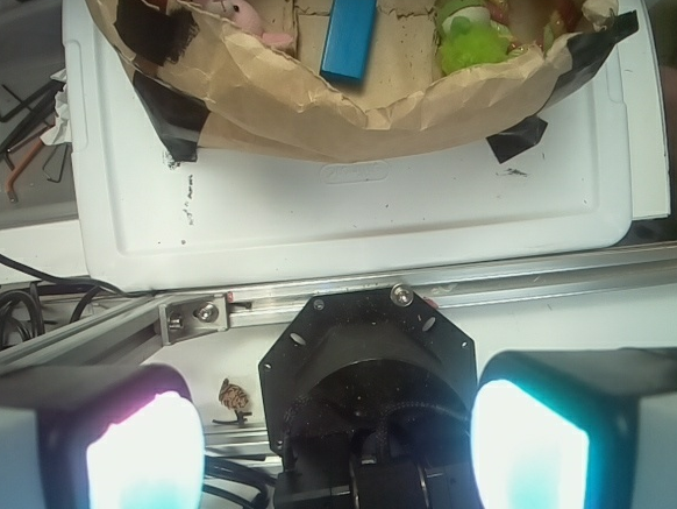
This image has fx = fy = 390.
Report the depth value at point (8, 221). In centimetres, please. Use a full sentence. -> Point (8, 221) sits 31.9 cm from the camera.
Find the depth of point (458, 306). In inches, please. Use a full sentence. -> Point (458, 306) appears at a camera distance of 11.5 in.
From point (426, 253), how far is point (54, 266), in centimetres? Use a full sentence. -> Measured in 3D, the distance from point (426, 253) to point (54, 266) is 31.3 cm.
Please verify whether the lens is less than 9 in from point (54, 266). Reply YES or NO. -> NO
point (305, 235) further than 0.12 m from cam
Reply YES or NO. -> YES
